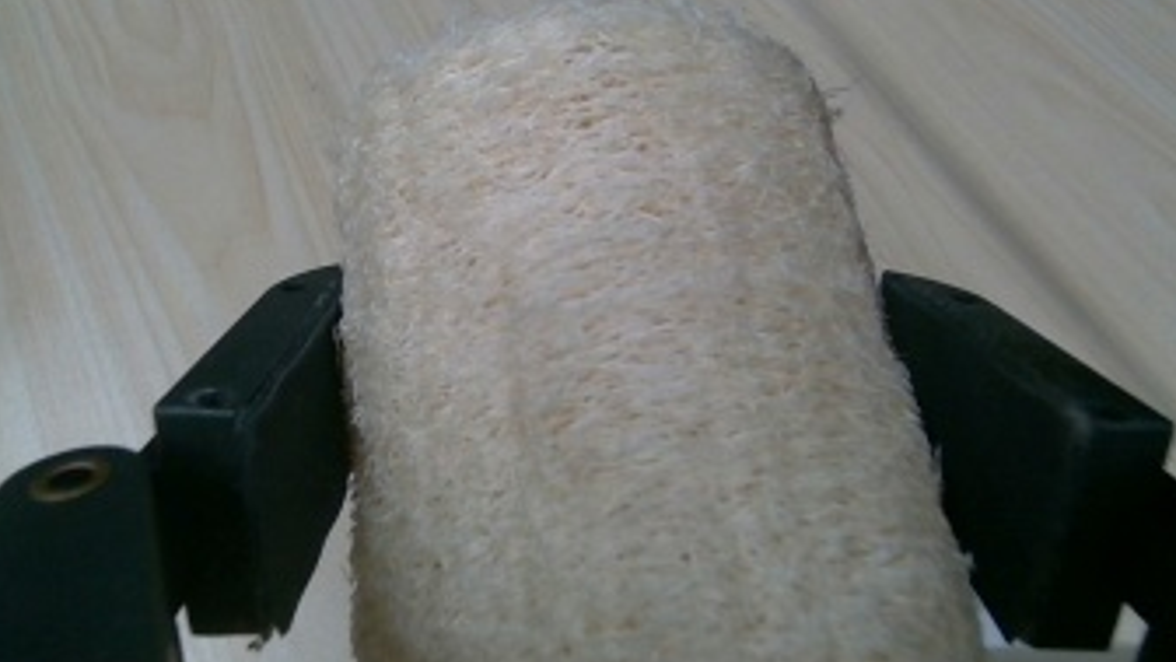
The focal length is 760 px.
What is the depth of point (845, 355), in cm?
7.2
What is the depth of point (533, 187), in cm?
7.3
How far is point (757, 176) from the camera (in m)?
0.075
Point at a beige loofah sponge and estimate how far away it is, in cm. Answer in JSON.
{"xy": [624, 366], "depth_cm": 6.6}
